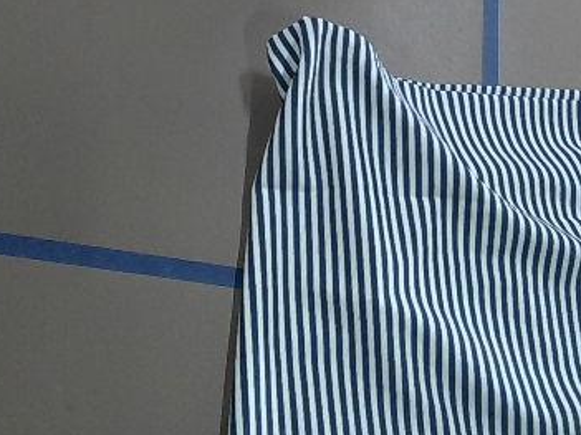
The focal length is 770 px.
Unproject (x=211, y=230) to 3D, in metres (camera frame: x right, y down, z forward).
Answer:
(-0.039, 0.006, 0.377)

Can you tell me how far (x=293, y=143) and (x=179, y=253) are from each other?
3.19 inches

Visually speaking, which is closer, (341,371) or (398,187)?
(341,371)

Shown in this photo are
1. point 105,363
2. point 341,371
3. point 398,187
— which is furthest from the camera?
point 398,187

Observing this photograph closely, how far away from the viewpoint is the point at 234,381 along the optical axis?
14.22 inches

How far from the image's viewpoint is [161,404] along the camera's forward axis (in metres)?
0.351

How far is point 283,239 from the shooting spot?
1.253 feet

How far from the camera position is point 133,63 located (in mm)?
388

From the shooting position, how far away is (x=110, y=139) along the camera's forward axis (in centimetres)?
37.5

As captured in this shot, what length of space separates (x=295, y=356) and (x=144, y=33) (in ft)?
0.590

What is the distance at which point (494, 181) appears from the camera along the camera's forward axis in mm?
413

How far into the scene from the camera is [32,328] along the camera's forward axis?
346mm

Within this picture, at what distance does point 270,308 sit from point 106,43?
6.16 inches

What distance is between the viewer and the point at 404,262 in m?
0.390

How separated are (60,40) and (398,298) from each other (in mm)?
211

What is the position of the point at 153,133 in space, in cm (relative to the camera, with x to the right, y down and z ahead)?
(-6.8, -4.2, 38.1)

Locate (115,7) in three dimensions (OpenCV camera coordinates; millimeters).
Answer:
(-90, -108, 393)

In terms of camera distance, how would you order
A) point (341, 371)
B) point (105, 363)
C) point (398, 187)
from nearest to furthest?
point (105, 363) < point (341, 371) < point (398, 187)

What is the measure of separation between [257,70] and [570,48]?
0.194 metres

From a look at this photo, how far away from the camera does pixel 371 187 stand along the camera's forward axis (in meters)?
0.395

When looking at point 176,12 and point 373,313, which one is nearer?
point 373,313

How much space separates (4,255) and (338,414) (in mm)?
171

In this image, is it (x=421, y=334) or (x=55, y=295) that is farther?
(x=421, y=334)
